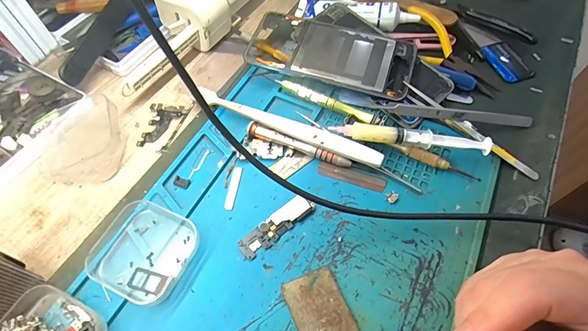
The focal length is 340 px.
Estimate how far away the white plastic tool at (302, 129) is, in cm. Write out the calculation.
Opposite edges: (200, 92), (382, 161)
Real size across the line of sight ≈ 17.2 cm
Size in the image = sqrt((382 - 200)^2 + (161 - 92)^2) = 195 px
Depth = focal length * real size / size in the image = 340 * 17.2 / 195 = 30.0 cm
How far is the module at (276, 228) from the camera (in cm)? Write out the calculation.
Opposite edges: (242, 254), (308, 200)
Real size across the line of sight ≈ 6.5 cm
Size in the image = sqrt((308 - 242)^2 + (254 - 200)^2) = 85 px
Depth = focal length * real size / size in the image = 340 * 6.5 / 85 = 26.0 cm
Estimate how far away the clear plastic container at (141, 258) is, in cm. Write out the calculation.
Opposite edges: (168, 209), (108, 301)
Real size across the line of sight ≈ 7.9 cm
Size in the image = sqrt((168 - 108)^2 + (301 - 209)^2) = 110 px
Depth = focal length * real size / size in the image = 340 * 7.9 / 110 = 24.4 cm
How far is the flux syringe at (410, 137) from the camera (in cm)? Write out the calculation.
Opposite edges: (328, 128), (492, 147)
Real size across the line of sight ≈ 13.9 cm
Size in the image = sqrt((492 - 328)^2 + (147 - 128)^2) = 165 px
Depth = focal length * real size / size in the image = 340 * 13.9 / 165 = 28.6 cm
